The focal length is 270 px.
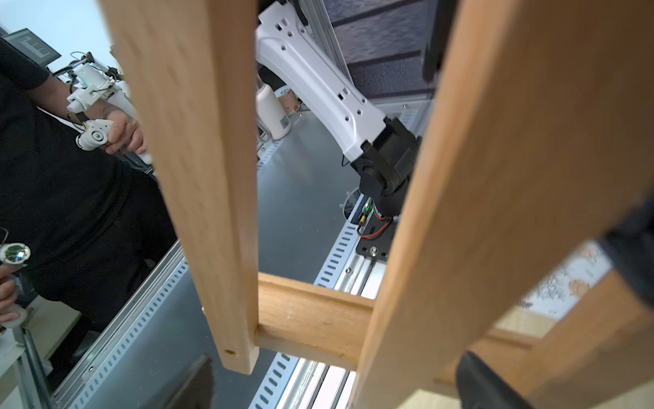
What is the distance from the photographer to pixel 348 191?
0.542 metres

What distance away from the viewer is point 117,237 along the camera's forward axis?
2.672 feet

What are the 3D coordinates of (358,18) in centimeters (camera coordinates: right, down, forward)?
(6.8, -36.7, 58.5)

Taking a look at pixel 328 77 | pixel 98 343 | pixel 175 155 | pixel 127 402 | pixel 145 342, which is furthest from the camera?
pixel 98 343

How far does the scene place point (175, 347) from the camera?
1.603 ft

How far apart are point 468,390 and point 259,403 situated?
363mm

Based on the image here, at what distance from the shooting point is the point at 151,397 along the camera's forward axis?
17.52 inches

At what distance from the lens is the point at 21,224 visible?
2.154 ft

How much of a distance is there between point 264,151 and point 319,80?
0.496 m

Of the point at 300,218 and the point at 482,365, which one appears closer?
the point at 482,365

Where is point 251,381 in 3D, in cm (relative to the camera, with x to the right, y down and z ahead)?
(-10.9, 23.9, 38.7)

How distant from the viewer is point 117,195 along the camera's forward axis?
0.832m

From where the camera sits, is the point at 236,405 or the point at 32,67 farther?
the point at 32,67

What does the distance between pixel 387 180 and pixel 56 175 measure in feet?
2.764

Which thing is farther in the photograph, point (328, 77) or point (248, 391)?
point (248, 391)

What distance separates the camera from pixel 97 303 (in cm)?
80.5

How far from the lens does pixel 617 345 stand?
0.068 metres

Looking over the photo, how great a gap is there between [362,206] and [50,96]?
2.818ft

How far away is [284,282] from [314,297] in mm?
18

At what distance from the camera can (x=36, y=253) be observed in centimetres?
69.0

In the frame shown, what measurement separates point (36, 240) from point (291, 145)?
668 millimetres

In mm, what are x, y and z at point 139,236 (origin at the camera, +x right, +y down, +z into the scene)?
(-599, 97, 878)

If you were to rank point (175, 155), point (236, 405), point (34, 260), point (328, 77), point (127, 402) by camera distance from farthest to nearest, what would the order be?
point (34, 260) → point (127, 402) → point (236, 405) → point (328, 77) → point (175, 155)
